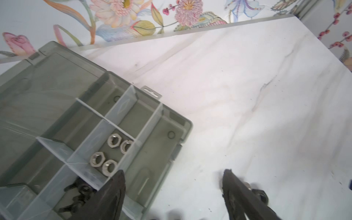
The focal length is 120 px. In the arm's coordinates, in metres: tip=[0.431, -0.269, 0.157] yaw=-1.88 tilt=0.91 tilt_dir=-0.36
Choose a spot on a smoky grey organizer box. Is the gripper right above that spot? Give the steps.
Smoky grey organizer box: pixel (177, 117)
Spot straight below the gripper: (168, 173)
Gap right in the picture ~ 0.015 m
Gap up in the picture ~ 0.088 m
Picture right, in the arm's axes = (cos(yaw), sin(yaw)) = (cos(-1.88), sin(-1.88)) = (-0.304, -0.953)
Picture up, in the arm's axes = (-sin(yaw), cos(yaw)) = (0.953, -0.304)
Move = gap right * picture right + gap up * picture up = 0.015 * (-0.304, -0.953) + 0.088 * (0.953, -0.304) = (0.079, -0.041) m
Target = tip + move = (0.431, -0.269) + (0.079, -0.041) = (0.510, -0.310) m
Length of the move = sqrt(0.079**2 + (-0.041)**2) = 0.089 m
Lined up (within 0.02 m)? 0.089 >= 0.02, so no
